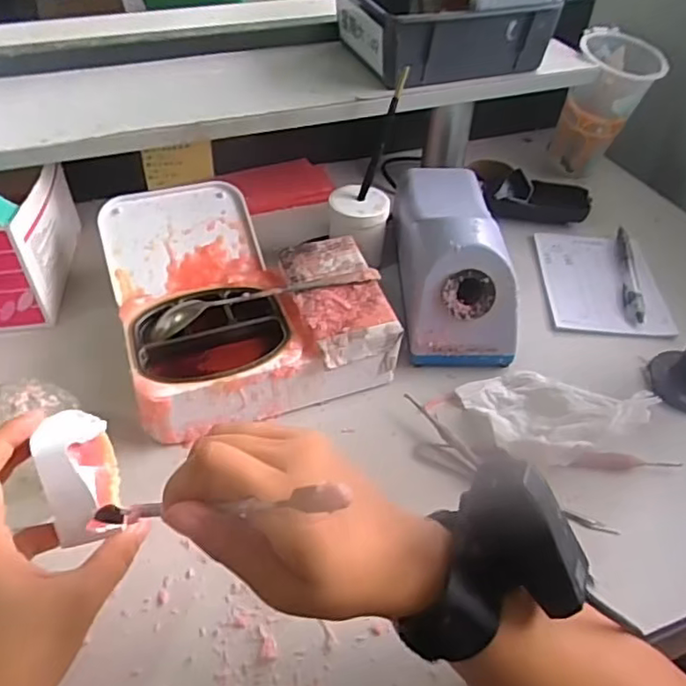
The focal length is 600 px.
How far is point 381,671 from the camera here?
1.082ft

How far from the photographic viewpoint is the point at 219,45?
1.871 feet

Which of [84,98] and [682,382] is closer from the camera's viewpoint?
[682,382]

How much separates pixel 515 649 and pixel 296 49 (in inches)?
21.46

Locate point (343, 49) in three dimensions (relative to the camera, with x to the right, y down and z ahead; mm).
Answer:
(1, -290, 591)

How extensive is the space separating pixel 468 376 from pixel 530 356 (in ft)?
0.230

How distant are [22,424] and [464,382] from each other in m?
0.311

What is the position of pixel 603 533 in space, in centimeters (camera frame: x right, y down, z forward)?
(16.8, 12.3, 39.2)

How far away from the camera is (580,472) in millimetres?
413

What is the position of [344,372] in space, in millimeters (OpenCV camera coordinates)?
(1, 22, 442)

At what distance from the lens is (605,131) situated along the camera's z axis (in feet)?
2.054

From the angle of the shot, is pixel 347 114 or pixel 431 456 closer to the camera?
pixel 431 456

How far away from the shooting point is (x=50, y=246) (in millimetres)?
510

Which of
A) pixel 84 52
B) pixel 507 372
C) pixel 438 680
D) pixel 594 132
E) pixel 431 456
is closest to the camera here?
pixel 438 680

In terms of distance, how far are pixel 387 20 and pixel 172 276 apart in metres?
0.273

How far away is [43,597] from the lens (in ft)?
0.917

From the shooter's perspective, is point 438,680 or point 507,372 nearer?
point 438,680

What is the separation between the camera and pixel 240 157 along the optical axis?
672mm

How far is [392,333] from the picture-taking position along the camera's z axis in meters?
0.437

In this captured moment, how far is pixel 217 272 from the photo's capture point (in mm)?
512

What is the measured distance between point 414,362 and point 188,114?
0.276 metres

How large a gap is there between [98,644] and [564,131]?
0.636m

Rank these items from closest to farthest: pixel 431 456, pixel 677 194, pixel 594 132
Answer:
pixel 431 456 → pixel 594 132 → pixel 677 194
